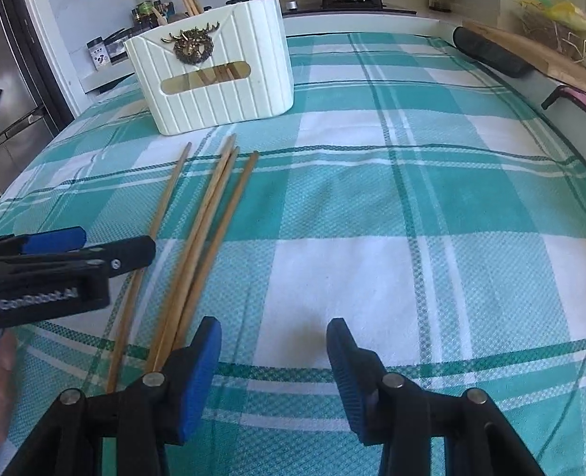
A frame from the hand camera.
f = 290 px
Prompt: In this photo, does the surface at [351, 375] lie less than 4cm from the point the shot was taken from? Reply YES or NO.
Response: NO

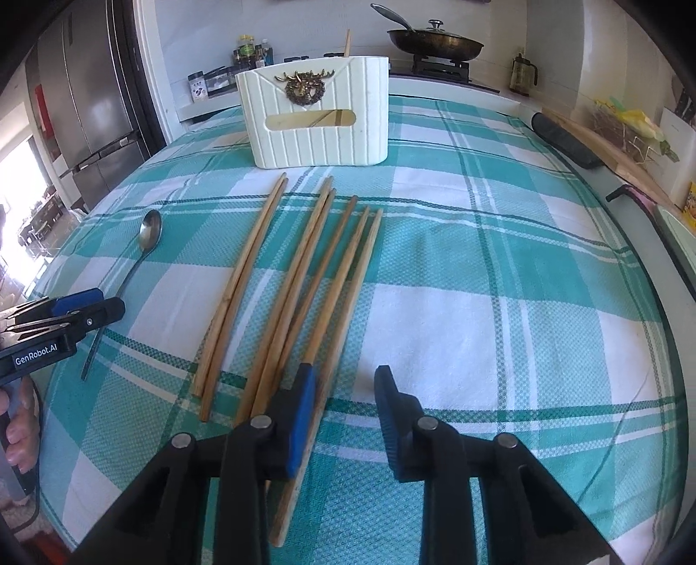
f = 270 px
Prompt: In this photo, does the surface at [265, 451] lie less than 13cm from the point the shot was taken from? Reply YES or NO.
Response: YES

